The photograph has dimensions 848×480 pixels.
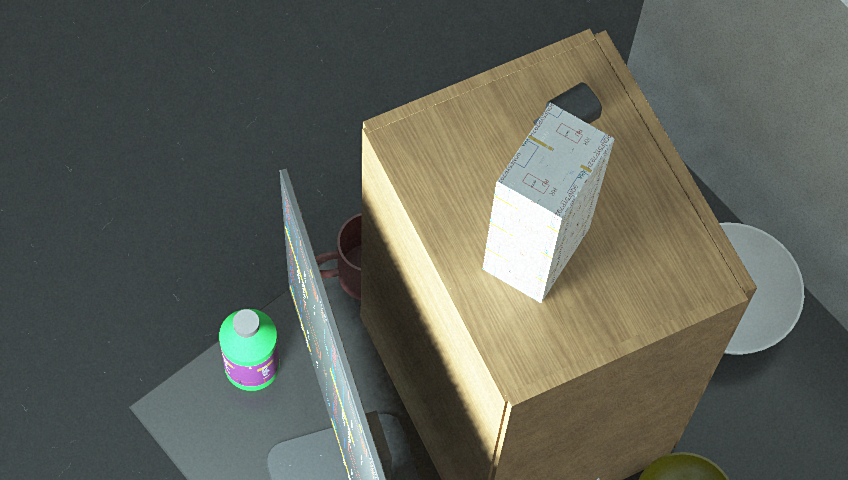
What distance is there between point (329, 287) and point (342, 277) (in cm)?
3.7

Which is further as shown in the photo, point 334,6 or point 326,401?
point 334,6

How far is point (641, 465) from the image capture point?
2254mm

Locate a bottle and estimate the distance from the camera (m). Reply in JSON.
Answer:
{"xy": [249, 349], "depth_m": 2.204}

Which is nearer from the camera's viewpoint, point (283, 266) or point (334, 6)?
point (283, 266)

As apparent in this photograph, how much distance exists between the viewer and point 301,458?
2262 mm

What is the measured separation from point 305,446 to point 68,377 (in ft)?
3.536

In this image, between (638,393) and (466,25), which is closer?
(638,393)

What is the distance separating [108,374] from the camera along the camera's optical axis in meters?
3.246

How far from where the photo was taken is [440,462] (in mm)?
2227

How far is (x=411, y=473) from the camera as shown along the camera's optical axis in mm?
2259

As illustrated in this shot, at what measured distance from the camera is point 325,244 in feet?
11.012

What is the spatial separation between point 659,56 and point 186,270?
1108 mm

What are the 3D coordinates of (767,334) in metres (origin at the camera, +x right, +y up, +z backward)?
(0.419, -0.115, -2.333)

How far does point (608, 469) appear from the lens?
7.191ft

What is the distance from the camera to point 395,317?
2.125 metres

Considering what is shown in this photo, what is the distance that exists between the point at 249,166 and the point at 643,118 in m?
1.606

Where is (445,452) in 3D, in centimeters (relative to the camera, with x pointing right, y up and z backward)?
(2.4, -24.1, -217.0)
